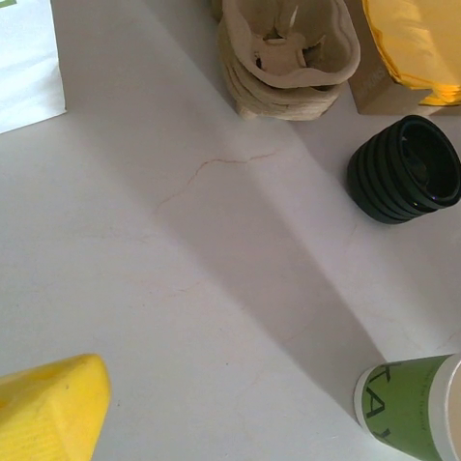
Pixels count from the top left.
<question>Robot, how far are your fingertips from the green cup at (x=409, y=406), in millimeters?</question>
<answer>204</answer>
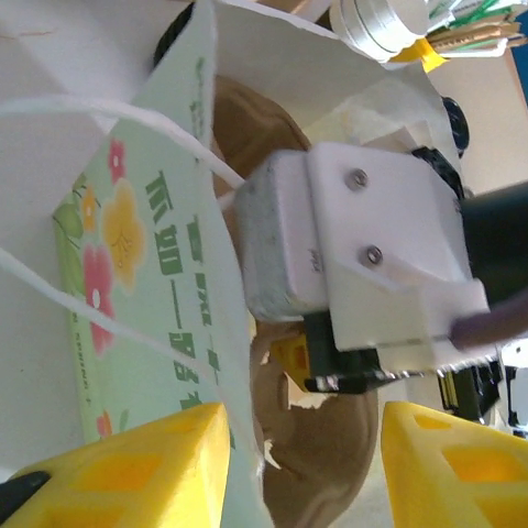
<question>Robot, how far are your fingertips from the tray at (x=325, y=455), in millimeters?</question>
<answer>148</answer>
